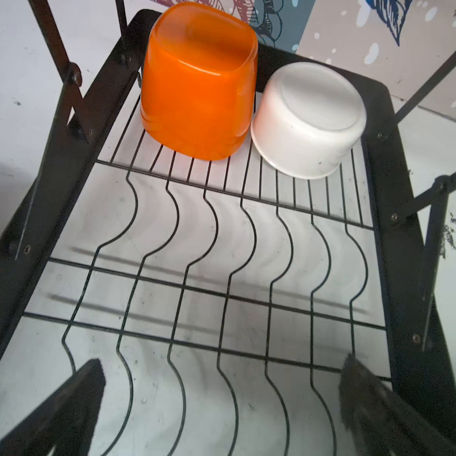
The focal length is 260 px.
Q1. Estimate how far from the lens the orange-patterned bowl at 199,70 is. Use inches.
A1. 7.6 inches

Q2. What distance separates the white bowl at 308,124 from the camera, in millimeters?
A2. 226 millimeters

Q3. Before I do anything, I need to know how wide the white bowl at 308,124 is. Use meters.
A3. 0.093 meters

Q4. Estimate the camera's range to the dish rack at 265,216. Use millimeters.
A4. 250 millimeters

